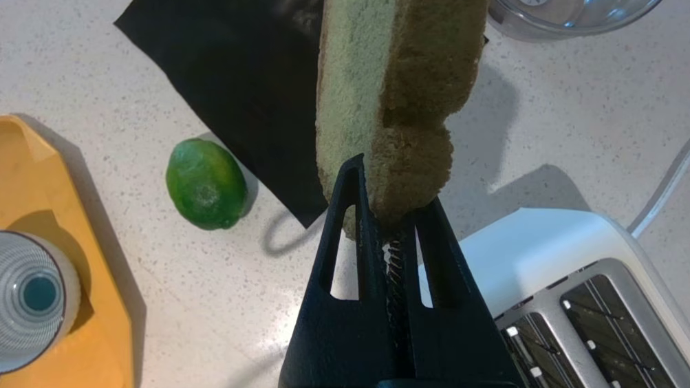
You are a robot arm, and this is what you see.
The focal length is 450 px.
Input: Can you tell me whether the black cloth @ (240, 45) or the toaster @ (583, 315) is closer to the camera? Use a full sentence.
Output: Looking at the black cloth @ (240, 45) and the toaster @ (583, 315), what sits nearer the lens is the toaster.
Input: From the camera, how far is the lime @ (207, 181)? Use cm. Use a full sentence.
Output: The camera sees the lime @ (207, 181) at a depth of 36.2 centimetres.
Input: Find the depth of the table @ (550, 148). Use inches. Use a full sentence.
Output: In camera coordinates, the table @ (550, 148) has a depth of 16.2 inches.
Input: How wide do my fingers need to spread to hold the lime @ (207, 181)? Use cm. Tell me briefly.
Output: The true width of the lime @ (207, 181) is 8.0 centimetres.
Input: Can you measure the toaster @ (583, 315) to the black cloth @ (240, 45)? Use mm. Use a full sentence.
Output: The distance from the toaster @ (583, 315) to the black cloth @ (240, 45) is 341 millimetres.
